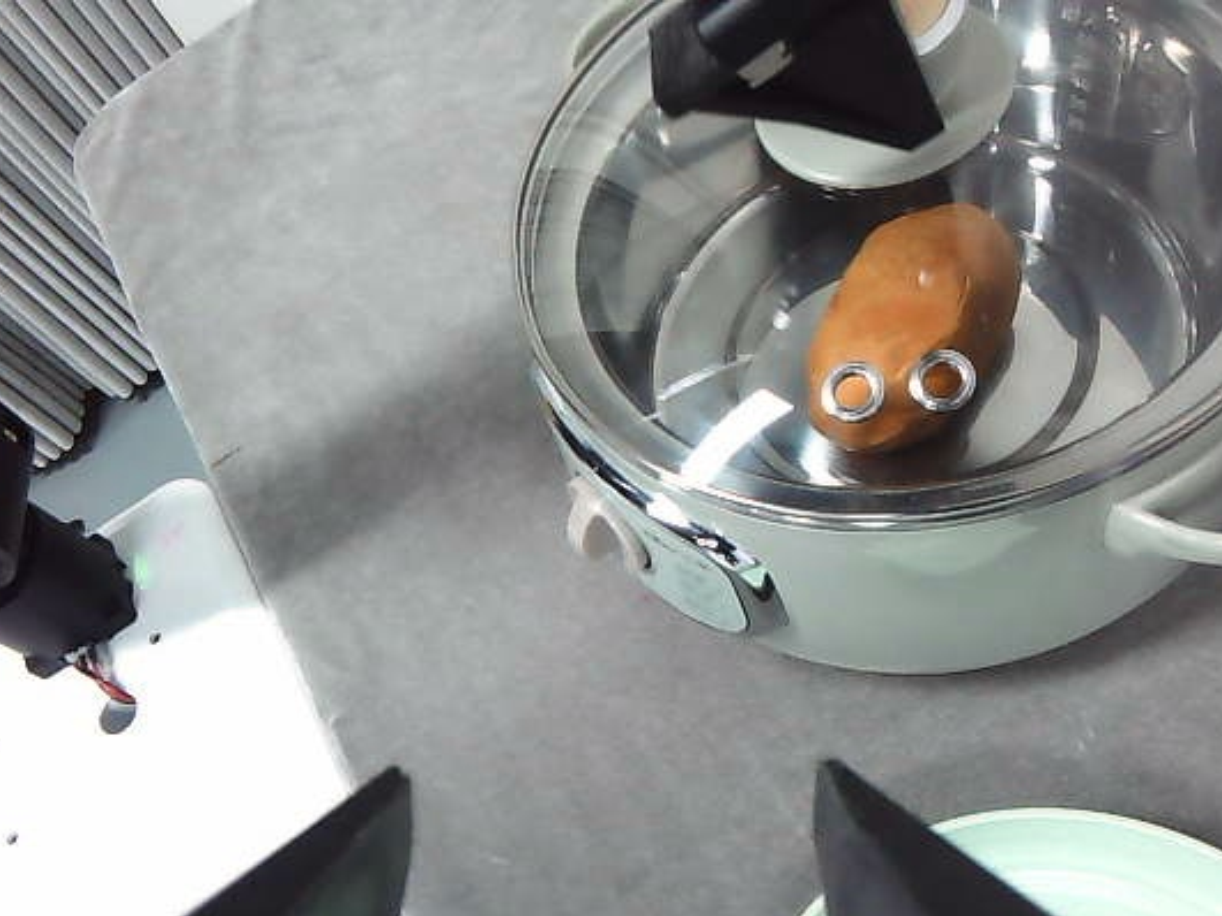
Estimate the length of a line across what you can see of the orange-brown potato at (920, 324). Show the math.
Actual span: about 9.2 cm
Endpoints: (842, 450), (990, 212)
Apparent span = sqrt((990 - 842)^2 + (450 - 212)^2) = 280 px
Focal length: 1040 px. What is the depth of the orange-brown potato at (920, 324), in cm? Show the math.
Distance from the camera = focal length * actual span / apparent span = 1040 * 9.2 / 280 = 34.2 cm
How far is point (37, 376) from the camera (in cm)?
154.8
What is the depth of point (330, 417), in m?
0.521
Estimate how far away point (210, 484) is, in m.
0.527
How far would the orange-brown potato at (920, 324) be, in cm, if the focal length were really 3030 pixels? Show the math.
Distance from the camera = focal length * actual span / apparent span = 3030 * 9.2 / 280 = 99.6 cm
